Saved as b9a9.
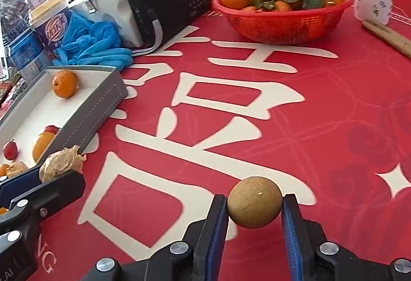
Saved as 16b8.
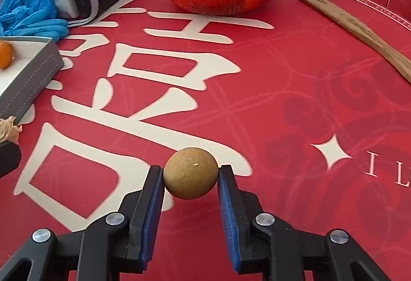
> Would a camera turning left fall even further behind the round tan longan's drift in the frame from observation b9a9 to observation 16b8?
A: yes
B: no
B
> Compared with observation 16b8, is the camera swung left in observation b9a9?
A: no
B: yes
B
